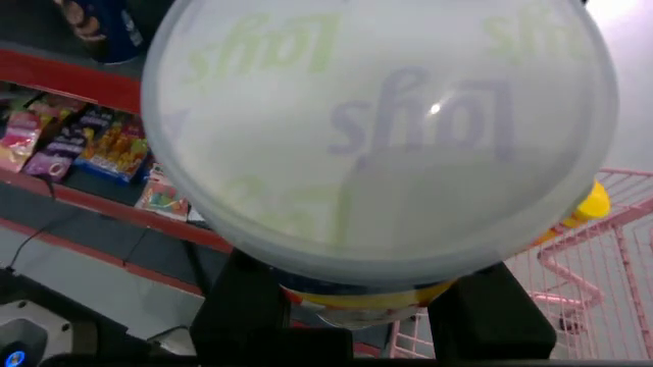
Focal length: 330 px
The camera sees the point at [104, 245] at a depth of 1139 mm.
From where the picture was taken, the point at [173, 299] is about 1129 mm away.
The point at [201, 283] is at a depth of 1073 mm.
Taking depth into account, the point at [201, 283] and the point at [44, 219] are 642 mm apart.
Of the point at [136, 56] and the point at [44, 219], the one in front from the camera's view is the point at [136, 56].
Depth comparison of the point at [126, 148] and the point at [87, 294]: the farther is the point at [87, 294].
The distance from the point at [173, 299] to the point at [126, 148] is 569 mm.
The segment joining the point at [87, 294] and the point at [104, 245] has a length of 177 mm.
